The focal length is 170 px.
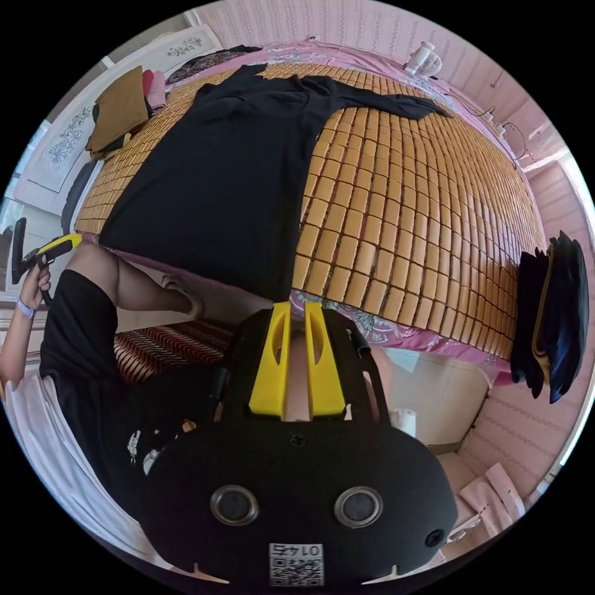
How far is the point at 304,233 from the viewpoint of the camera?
18.1cm

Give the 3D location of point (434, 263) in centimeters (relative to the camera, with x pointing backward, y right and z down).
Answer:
(-17.4, 17.0, -5.0)

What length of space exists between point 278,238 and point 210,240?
0.085 m

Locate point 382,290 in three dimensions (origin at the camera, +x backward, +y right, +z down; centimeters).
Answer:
(-17.7, 9.2, -1.4)

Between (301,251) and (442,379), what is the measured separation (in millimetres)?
948

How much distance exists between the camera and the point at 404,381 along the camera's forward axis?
0.652 meters

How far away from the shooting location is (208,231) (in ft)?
0.605

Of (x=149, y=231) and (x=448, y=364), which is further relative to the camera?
(x=448, y=364)

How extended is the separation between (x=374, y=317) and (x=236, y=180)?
24.4 centimetres

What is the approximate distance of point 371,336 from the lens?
21.3 centimetres

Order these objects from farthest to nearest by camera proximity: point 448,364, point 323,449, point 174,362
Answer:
point 448,364, point 174,362, point 323,449

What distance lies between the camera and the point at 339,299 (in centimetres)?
18.1

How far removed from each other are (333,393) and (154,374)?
11.13 inches

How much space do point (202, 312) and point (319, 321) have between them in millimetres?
712

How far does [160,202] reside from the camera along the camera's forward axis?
7.36 inches

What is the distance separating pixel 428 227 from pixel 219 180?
0.927 ft

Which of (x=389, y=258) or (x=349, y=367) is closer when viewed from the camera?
(x=349, y=367)

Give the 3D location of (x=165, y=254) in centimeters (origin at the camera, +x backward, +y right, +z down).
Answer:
(-19.3, -18.3, -6.7)

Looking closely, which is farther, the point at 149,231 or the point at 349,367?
the point at 149,231

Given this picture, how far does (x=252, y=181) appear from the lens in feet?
0.595

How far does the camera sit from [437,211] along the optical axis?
175mm

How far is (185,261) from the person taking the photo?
0.193 metres

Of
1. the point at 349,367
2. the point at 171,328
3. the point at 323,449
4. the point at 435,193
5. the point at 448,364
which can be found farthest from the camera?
the point at 448,364
